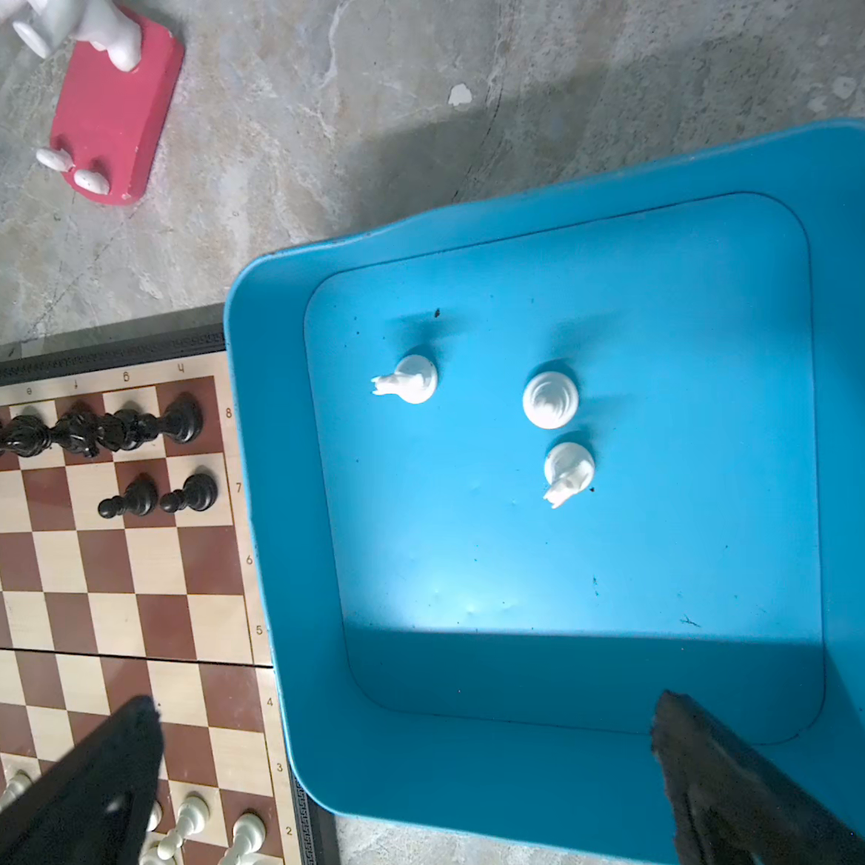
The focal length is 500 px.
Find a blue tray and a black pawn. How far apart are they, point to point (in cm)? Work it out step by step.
Blue tray: at (486, 627), depth ≈ 20.9 cm
Black pawn: at (200, 489), depth ≈ 21.7 cm
Gap in the image plane ≈ 13.3 cm
Depth gap = 21.7 − 20.9 = 0.8 cm
Distance = √(gap in the image plane² + depth gap²) = √(13.3² + 0.8²) = 13.3 cm
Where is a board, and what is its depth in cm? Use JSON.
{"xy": [52, 609], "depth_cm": 26.3}
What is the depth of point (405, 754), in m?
0.200
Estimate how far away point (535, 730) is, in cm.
20.5
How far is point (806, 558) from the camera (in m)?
0.171
